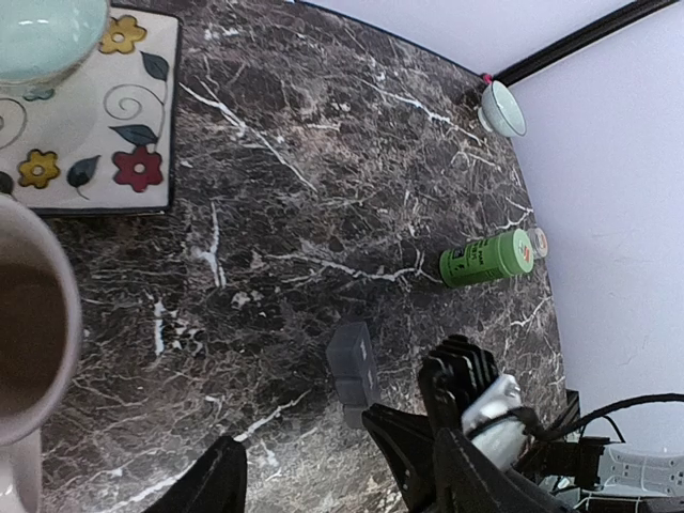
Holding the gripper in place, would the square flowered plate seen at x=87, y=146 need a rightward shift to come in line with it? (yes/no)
Yes.
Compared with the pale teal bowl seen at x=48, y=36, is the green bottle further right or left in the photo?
Right.
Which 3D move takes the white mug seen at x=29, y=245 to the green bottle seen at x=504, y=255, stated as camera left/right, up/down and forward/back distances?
31.4 cm right / 0.3 cm down / 23.9 cm forward.
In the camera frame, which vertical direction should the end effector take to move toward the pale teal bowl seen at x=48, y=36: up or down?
Up.
